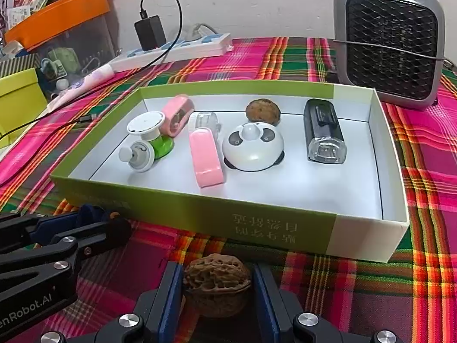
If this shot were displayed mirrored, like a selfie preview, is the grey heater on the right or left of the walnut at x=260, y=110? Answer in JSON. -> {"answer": "left"}
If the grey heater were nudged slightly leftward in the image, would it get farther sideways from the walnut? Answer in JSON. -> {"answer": "no"}
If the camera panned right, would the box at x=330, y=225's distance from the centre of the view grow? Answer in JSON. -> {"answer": "no"}
